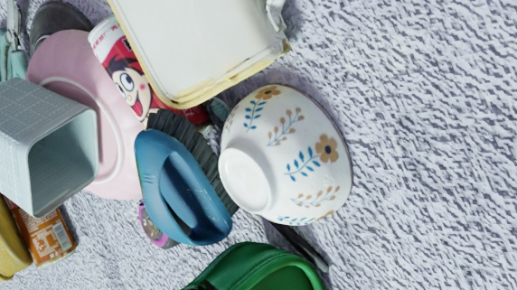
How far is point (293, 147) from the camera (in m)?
0.615
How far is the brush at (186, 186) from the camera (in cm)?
68.2
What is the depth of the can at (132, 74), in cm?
75.0
